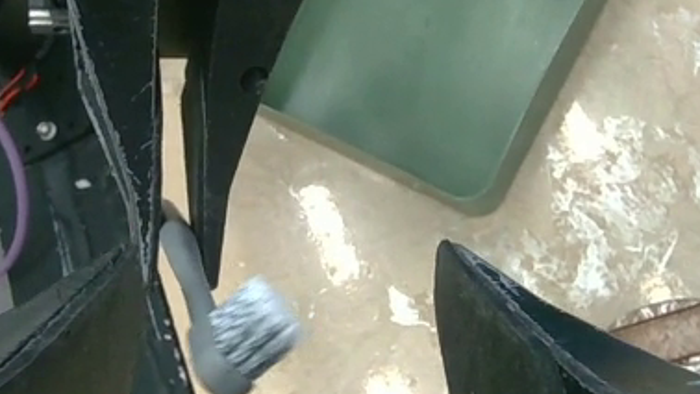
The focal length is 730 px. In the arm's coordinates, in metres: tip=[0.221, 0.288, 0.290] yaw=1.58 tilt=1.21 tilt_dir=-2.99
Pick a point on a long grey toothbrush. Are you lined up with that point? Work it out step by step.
Long grey toothbrush: pixel (237, 339)
Going straight down, the gripper lands at: (471, 341)
Gap right in the picture ~ 0.005 m (measured in the arm's xy plane; from this camera angle, the point appears left of the landing spot)
Gap up in the picture ~ -0.020 m
Picture right, in the arm's axes = (cos(yaw), sin(yaw)) = (cos(1.58), sin(1.58)) = (-0.009, 1.000)
Picture up, in the arm's axes = (-sin(yaw), cos(yaw)) = (-1.000, -0.009)
Move = gap right * picture right + gap up * picture up = 0.005 * (-0.009, 1.000) + (-0.020) * (-1.000, -0.009) = (0.020, 0.005) m
Goal = tip + move = (0.221, 0.288) + (0.020, 0.005) = (0.241, 0.293) m
Distance to move = sqrt(0.020**2 + 0.005**2) = 0.021 m
Lined up (within 0.02 m)? 0.021 >= 0.02, so no
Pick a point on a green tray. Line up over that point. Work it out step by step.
Green tray: pixel (449, 15)
Going straight down, the gripper lands at: (471, 341)
Gap right in the picture ~ 0.001 m
Gap up in the picture ~ 0.194 m
Picture right, in the arm's axes = (cos(yaw), sin(yaw)) = (cos(1.58), sin(1.58)) = (-0.009, 1.000)
Picture up, in the arm's axes = (-sin(yaw), cos(yaw)) = (-1.000, -0.009)
Move = gap right * picture right + gap up * picture up = 0.001 * (-0.009, 1.000) + 0.194 * (-1.000, -0.009) = (-0.194, -0.001) m
Goal = tip + move = (0.221, 0.288) + (-0.194, -0.001) = (0.027, 0.287) m
Distance to move = sqrt((-0.194)**2 + (-0.001)**2) = 0.194 m
Lined up to begin with (within 0.02 m)? 0.194 >= 0.02, so no
